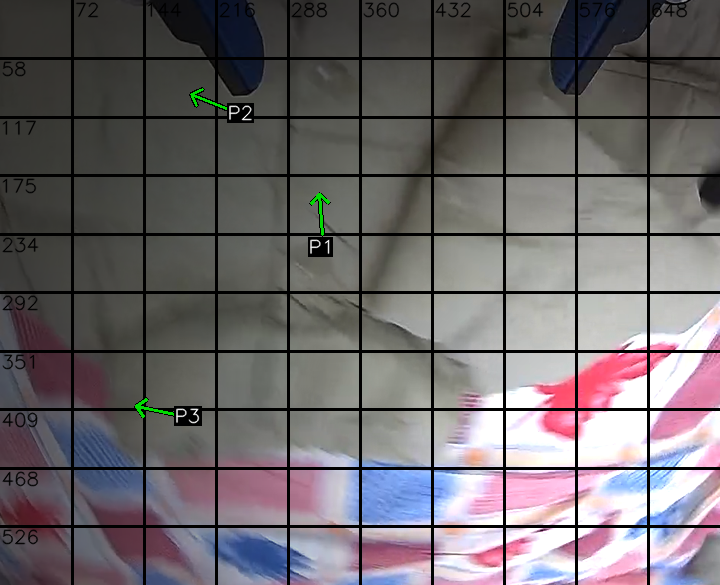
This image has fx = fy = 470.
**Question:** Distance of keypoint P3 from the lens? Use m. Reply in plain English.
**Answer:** In this image, the depth of keypoint P3 is roughly 0.271 meters.

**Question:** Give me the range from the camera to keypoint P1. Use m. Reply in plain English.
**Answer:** The picture puts keypoint P1 at a depth of 0.233 meters.

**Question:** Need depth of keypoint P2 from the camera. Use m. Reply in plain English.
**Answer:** From the lens, keypoint P2 is about 0.200 meters away.

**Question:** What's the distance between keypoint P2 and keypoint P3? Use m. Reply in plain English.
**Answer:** The distance of keypoint P2 from keypoint P3 is about 0.192 meters.

